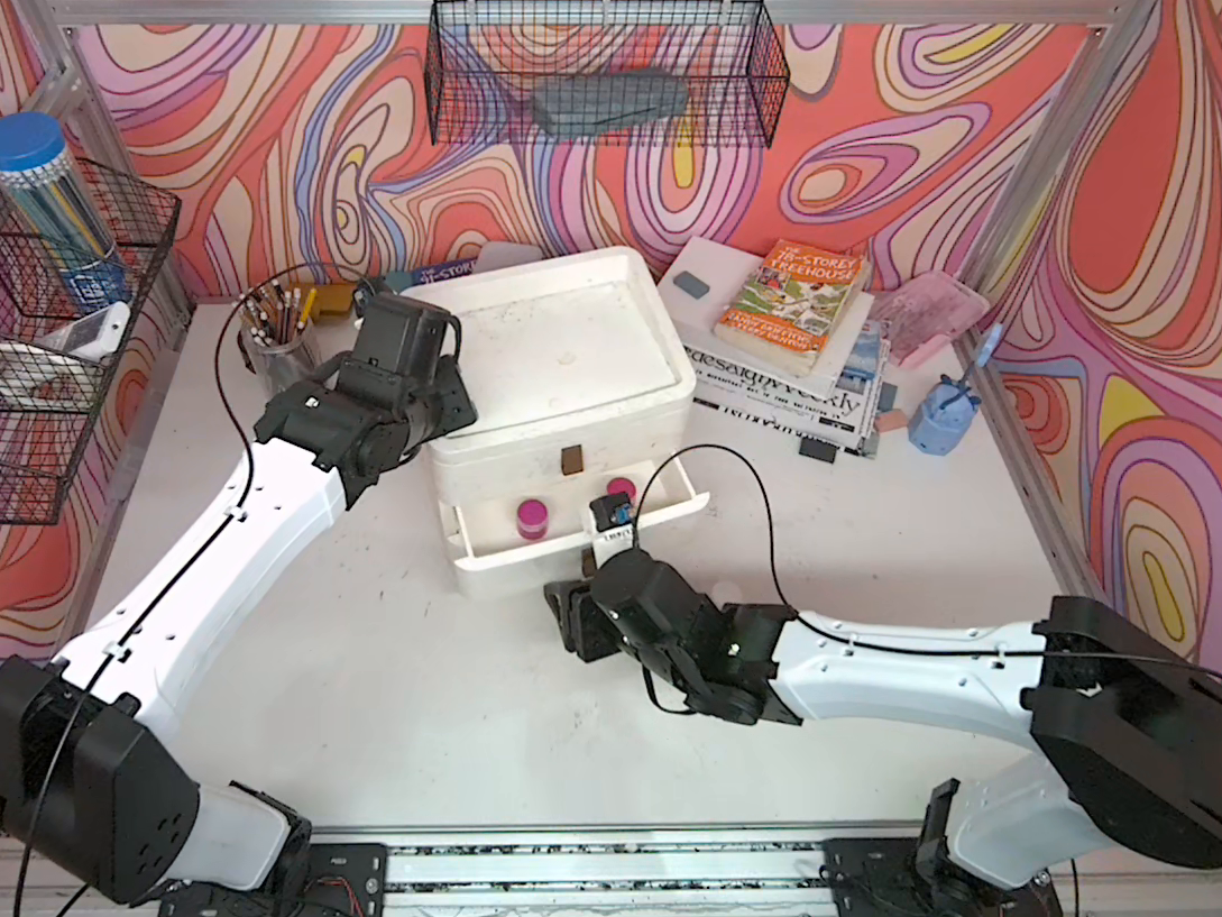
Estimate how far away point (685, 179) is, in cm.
112.1
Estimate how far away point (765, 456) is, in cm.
105.7
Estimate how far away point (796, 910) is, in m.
0.742
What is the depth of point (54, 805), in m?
0.433
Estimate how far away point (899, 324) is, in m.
1.188
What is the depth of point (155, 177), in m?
1.079
